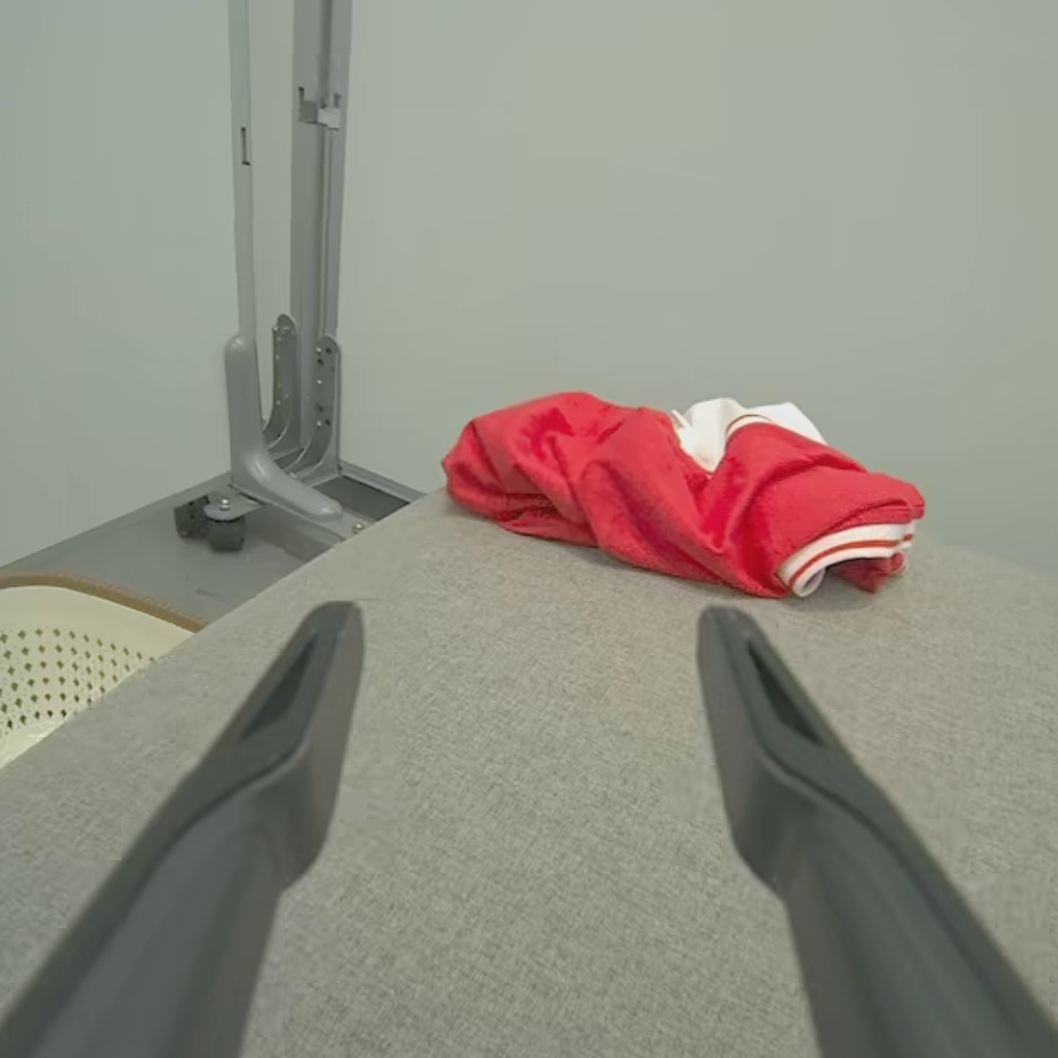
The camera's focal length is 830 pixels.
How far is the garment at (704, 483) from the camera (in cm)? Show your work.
Physical span ≈ 22.6 cm
Edge pixels: (466, 425), (915, 535)
Apparent span = √((915 - 466)² + (535 - 425)²) = 462 px
Distance from the camera = focal length · physical span / apparent span = 830 · 22.6 / 462 = 40.6 cm
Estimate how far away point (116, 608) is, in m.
0.683
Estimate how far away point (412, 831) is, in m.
0.260
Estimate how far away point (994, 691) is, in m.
0.345
